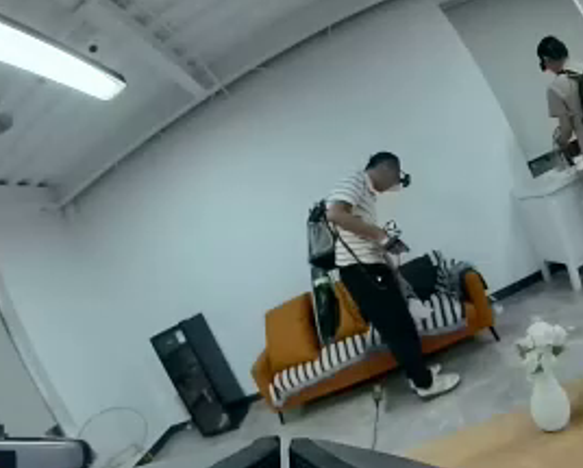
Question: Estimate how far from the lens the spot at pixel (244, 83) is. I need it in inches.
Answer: I'd estimate 106.9in.

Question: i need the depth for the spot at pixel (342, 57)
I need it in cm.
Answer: It's roughly 258.5cm from the lens.

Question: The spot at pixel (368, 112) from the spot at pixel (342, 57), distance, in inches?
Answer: roughly 20.3in

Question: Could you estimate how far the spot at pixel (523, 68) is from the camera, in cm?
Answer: About 237.4cm.

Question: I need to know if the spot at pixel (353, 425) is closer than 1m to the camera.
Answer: No.

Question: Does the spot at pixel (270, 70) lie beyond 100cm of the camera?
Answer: Yes.

